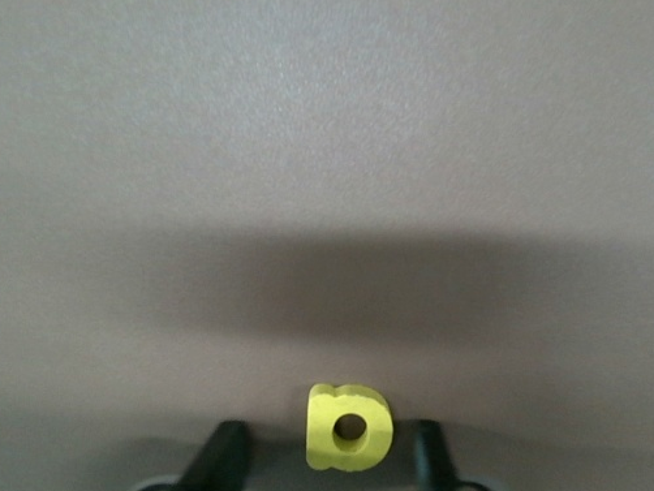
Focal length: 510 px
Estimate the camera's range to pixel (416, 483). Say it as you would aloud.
six inches

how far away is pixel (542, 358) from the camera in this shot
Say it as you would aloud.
six inches

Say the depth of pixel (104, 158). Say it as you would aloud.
six inches

